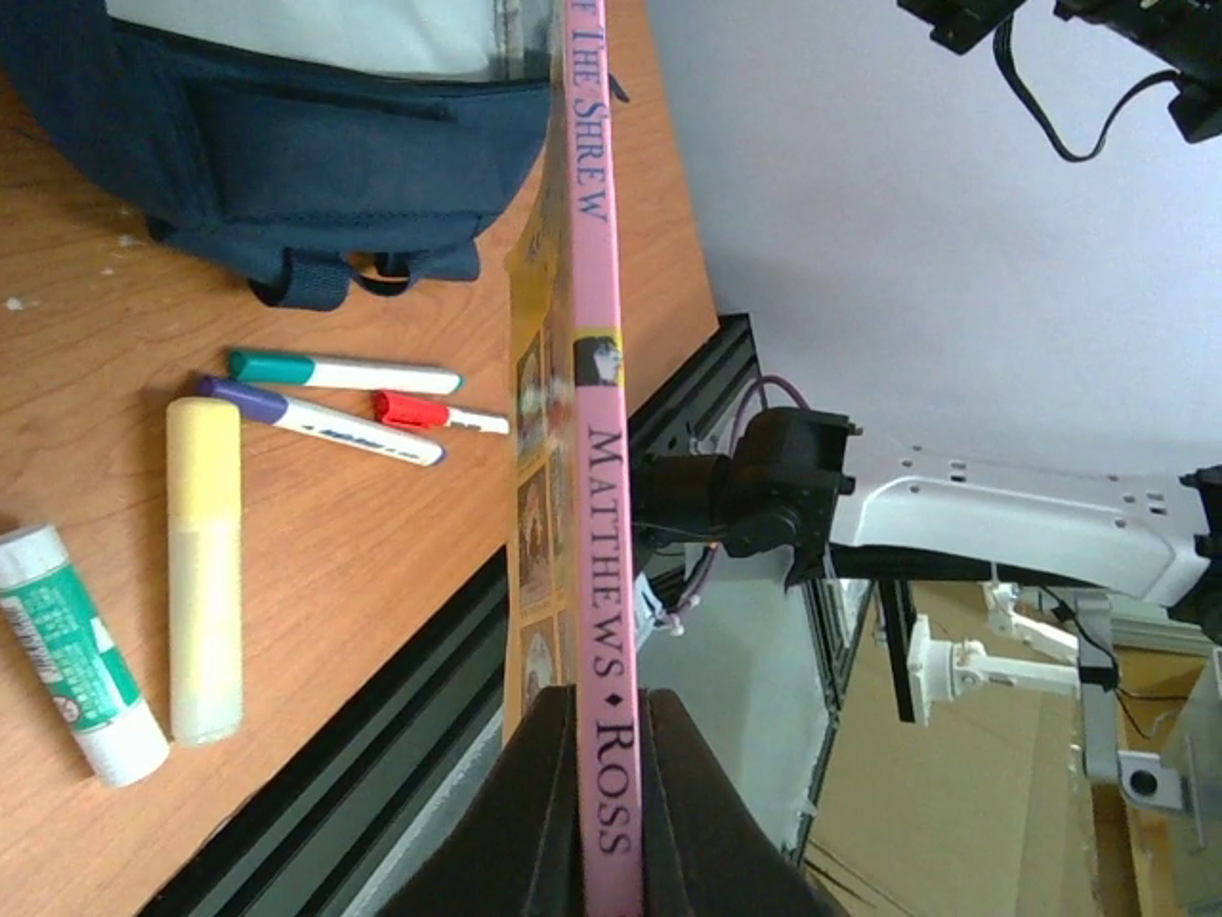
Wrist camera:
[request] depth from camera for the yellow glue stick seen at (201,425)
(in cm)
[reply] 25 centimeters.
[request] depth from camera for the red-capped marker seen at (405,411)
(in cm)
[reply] 35 centimeters.
